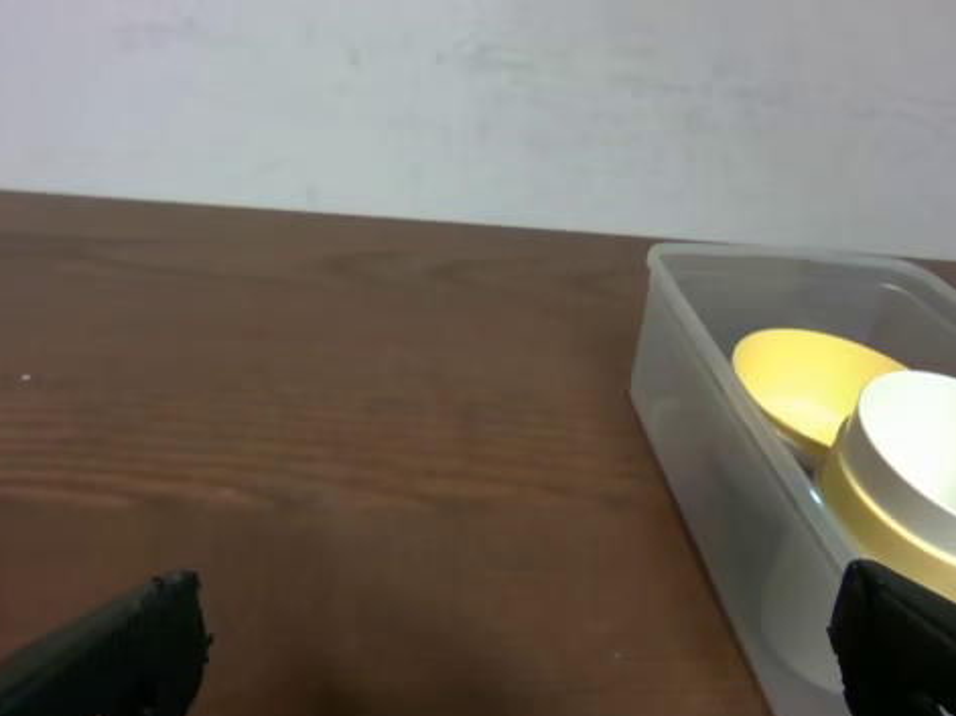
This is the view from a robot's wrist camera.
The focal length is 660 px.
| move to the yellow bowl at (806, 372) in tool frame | 175 millimetres right, 99 millimetres down, 272 millimetres forward |
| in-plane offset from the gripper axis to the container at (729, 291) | 133 millimetres right, 60 millimetres down |
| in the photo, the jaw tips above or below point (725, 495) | below |
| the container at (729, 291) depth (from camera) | 392 millimetres |
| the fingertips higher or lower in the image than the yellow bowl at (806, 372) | lower |
